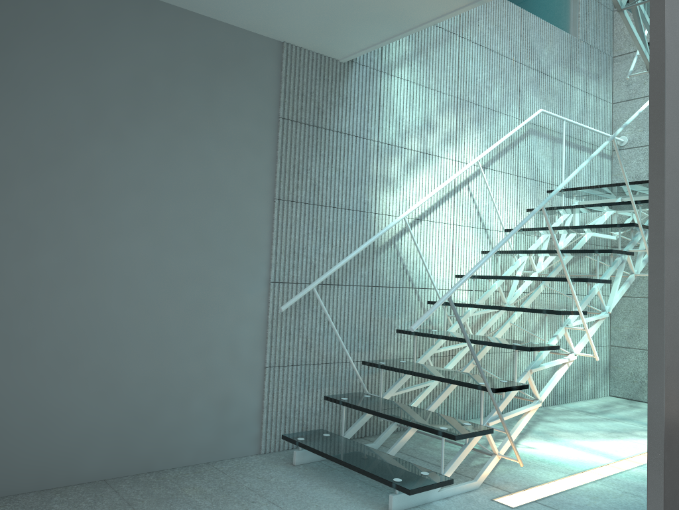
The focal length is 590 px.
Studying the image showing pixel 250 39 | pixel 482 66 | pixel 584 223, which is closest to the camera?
pixel 250 39

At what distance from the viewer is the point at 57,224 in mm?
2261

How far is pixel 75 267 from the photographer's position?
2.30 meters

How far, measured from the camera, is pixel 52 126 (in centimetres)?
226

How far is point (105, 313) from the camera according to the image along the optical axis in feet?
7.75

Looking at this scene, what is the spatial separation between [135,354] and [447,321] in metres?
1.91

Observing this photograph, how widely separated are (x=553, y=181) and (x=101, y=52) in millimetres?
3261

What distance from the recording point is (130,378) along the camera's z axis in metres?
2.42

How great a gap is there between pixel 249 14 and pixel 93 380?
5.56 feet

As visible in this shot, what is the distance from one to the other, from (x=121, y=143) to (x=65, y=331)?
78 cm

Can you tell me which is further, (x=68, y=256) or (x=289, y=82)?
(x=289, y=82)

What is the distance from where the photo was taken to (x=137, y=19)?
8.14 feet

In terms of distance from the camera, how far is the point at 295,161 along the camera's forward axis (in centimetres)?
294

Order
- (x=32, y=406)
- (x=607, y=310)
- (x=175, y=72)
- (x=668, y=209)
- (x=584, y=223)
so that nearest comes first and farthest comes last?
(x=668, y=209) < (x=32, y=406) < (x=175, y=72) < (x=607, y=310) < (x=584, y=223)

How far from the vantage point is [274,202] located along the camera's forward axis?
2.86 metres

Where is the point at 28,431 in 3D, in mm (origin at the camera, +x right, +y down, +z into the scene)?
(-1151, 728, 2177)

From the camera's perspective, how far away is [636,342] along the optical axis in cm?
464

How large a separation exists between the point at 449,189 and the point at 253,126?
4.60ft

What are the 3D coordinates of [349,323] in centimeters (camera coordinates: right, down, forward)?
(5, 47, 312)

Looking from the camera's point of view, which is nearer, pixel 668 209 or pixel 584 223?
pixel 668 209

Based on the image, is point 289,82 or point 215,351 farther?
point 289,82

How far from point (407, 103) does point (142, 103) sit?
1576 mm

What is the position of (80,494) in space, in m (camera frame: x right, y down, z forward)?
(-0.96, 0.96, 2.17)
